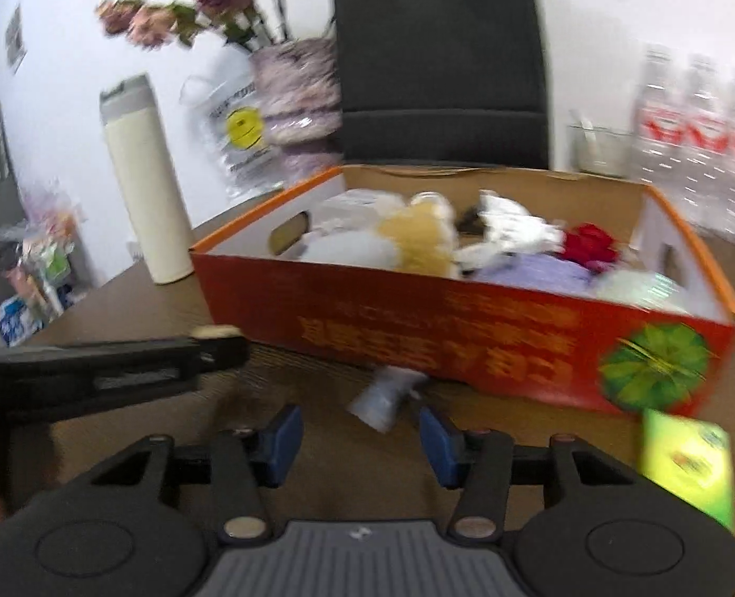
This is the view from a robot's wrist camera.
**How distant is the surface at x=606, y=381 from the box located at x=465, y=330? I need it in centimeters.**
7.6 cm

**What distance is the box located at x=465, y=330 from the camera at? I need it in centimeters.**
18.3 cm

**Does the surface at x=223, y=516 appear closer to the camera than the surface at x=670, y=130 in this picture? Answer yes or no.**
yes

